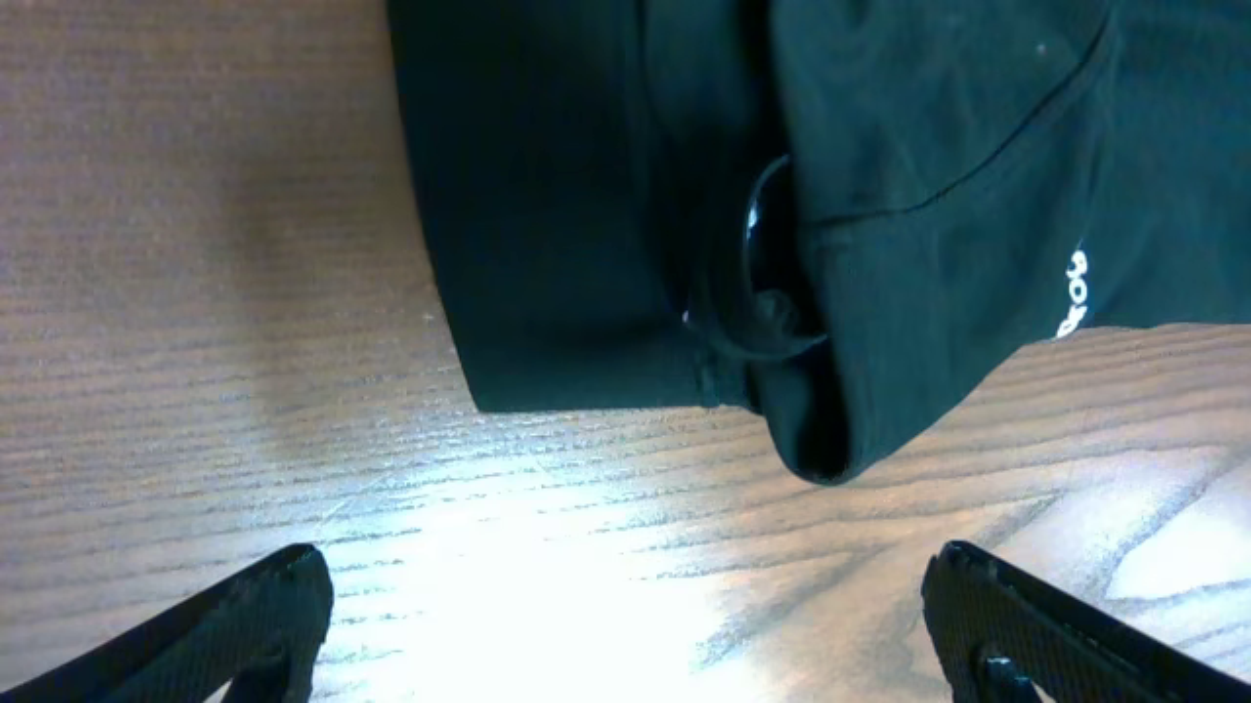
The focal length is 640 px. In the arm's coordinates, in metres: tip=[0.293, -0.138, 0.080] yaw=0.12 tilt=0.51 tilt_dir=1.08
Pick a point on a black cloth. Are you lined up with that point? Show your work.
Black cloth: at (1013, 133)
Spot straight below the gripper: (529, 457)
Offset right in the picture ≈ 0.165 m
Offset up in the picture ≈ 0.104 m
Picture right, in the arm's axes = (cos(yaw), sin(yaw)) = (cos(0.12), sin(0.12)) = (0.993, 0.120)
Picture up, in the arm's axes = (-sin(yaw), cos(yaw)) = (-0.120, 0.993)
Move = offset right × picture right + offset up × picture up = 0.165 × (0.993, 0.120) + 0.104 × (-0.120, 0.993) = (0.151, 0.123) m
Goal = tip + move = (0.293, -0.138) + (0.151, 0.123) = (0.444, -0.015) m
Distance to move = √(0.151² + 0.123²) = 0.195 m
Lined up (within 0.02 m)? 0.195 ≥ 0.02, so no
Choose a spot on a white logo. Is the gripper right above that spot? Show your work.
White logo: at (1076, 272)
Spot straight below the gripper: (529, 457)
Offset right in the picture ≈ 0.187 m
Offset up in the picture ≈ 0.057 m
Picture right, in the arm's axes = (cos(yaw), sin(yaw)) = (cos(0.12), sin(0.12)) = (0.993, 0.120)
Picture up, in the arm's axes = (-sin(yaw), cos(yaw)) = (-0.120, 0.993)
Move = offset right × picture right + offset up × picture up = 0.187 × (0.993, 0.120) + 0.057 × (-0.120, 0.993) = (0.179, 0.079) m
Goal = tip + move = (0.293, -0.138) + (0.179, 0.079) = (0.472, -0.059) m
Distance to move = √(0.179² + 0.079²) = 0.196 m
Lined up (within 0.02 m)? 0.196 ≥ 0.02, so no
